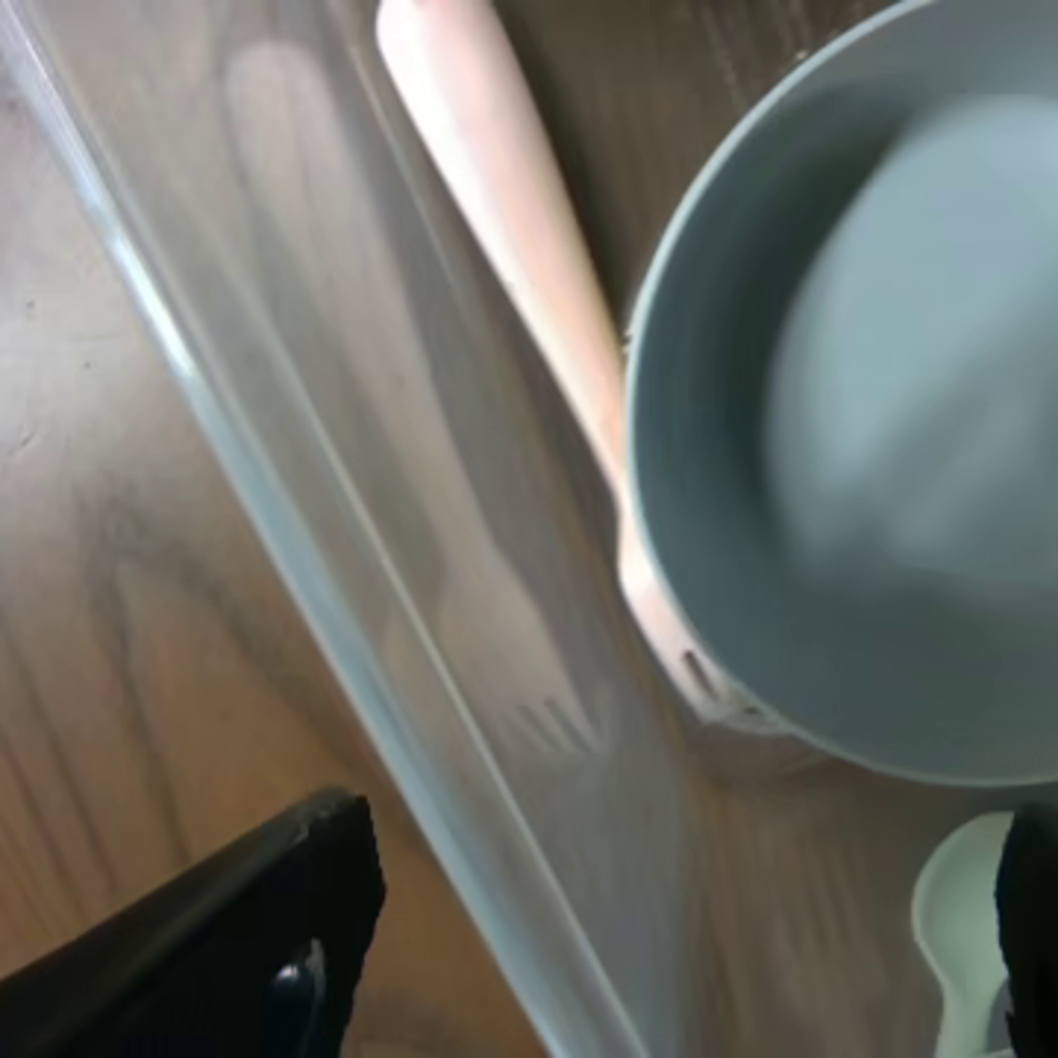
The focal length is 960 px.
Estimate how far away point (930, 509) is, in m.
0.210
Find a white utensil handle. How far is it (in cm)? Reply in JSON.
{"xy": [454, 63], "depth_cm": 17.4}
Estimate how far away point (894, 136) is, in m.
0.184
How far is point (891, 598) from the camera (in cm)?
20.9
